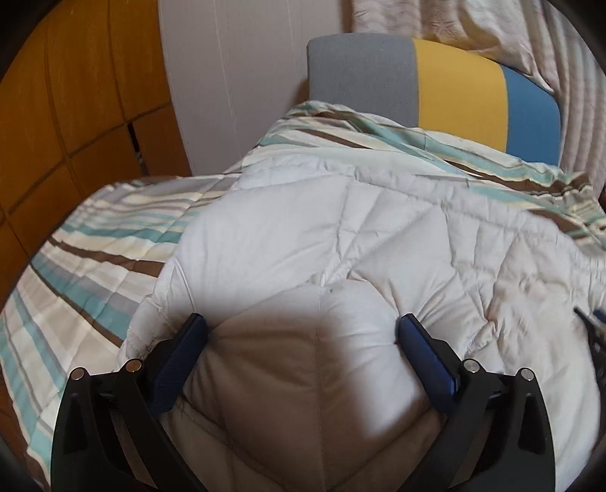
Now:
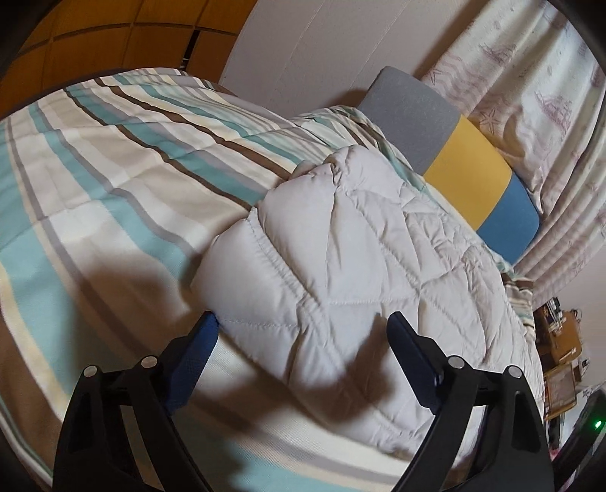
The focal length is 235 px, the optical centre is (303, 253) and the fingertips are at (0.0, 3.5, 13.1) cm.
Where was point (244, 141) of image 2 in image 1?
[154, 249]
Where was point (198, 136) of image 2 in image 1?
[113, 274]
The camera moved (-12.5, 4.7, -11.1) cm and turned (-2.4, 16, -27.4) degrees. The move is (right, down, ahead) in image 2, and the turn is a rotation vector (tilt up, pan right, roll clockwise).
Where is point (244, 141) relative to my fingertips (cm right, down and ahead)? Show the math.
Match in image 1: (154, 249)
Lens distortion: too large to triangulate
Depth ~ 28.8 cm
Right of the camera ~ -8.1 cm
Down from the camera ~ -15.4 cm
From the fingertips = (right, down, depth) - fingertips = (-8.1, -15.4, 28.8) - (0.0, 3.5, 13.1) = (-8.1, -18.9, 15.7) cm
Would closing now pinch that exact spot? no
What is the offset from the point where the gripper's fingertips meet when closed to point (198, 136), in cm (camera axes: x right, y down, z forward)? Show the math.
Match in image 1: (113, 274)
Lens distortion: too large to triangulate
Depth ~ 25.5 cm
Right of the camera ~ -13.6 cm
Down from the camera ~ -15.2 cm
From the fingertips = (right, down, depth) - fingertips = (-13.6, -15.2, 25.5) - (0.0, 3.5, 13.1) = (-13.6, -18.7, 12.4) cm
Would closing now pinch that exact spot? no
